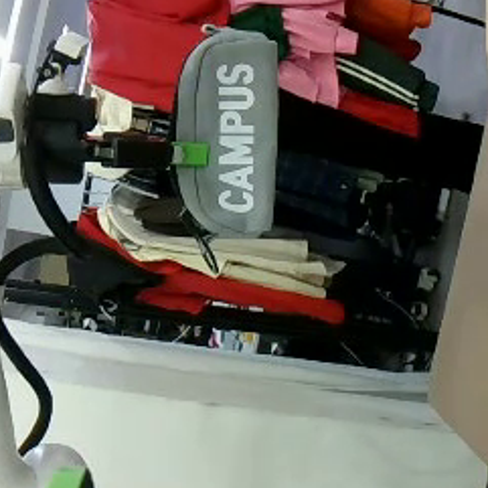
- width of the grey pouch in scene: 9.9 cm.
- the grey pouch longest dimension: 20.5 cm.
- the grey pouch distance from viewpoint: 70.6 cm.
